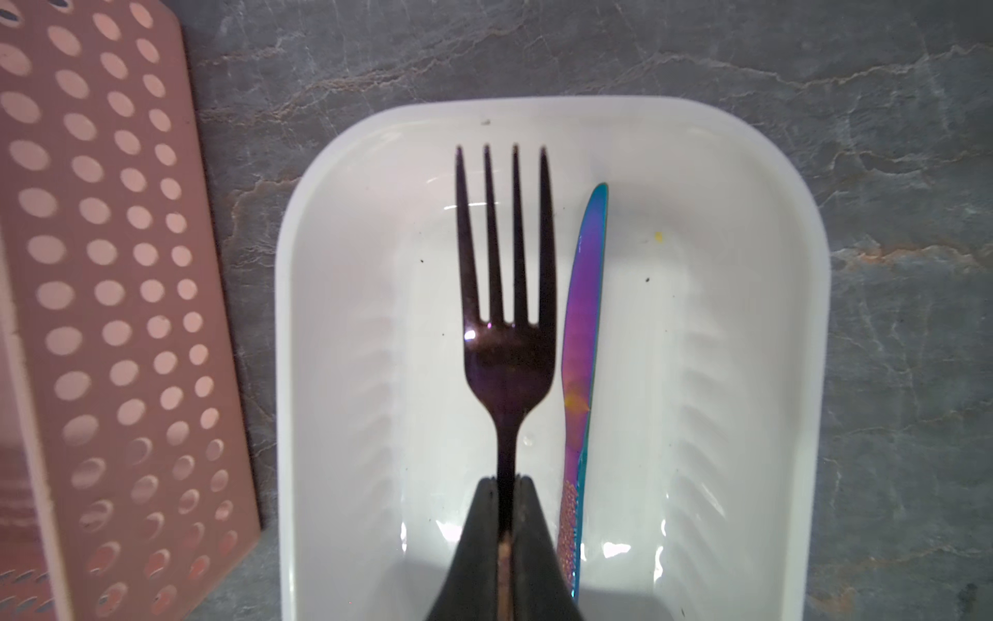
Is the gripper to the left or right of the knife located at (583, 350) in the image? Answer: left
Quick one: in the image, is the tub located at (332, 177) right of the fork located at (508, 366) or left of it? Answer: left
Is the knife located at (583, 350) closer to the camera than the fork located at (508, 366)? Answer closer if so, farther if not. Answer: farther
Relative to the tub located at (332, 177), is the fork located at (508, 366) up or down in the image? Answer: down
